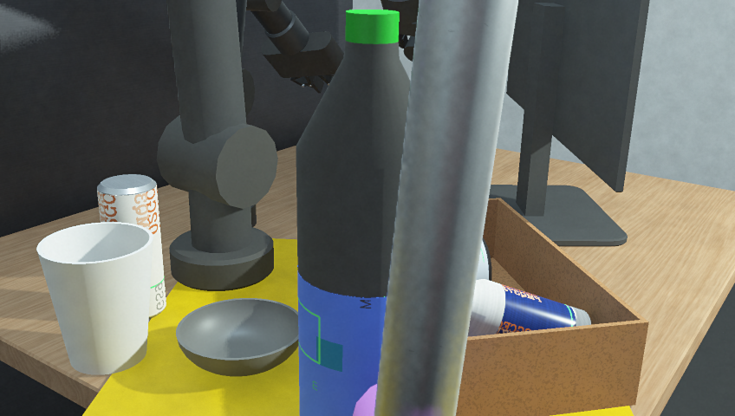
> Which sits closer to the camera, the monitor at pixel (574, 108) or the cup at pixel (100, 293), in this frame?
cup
> Which sits closer to the camera, the bottle at pixel (349, 216) or the bowl at pixel (239, 335), in this frame?
bottle
> Which sits closer to the camera, the spot at pixel (451, 145) or the spot at pixel (166, 380), in this frame?
spot at pixel (451, 145)
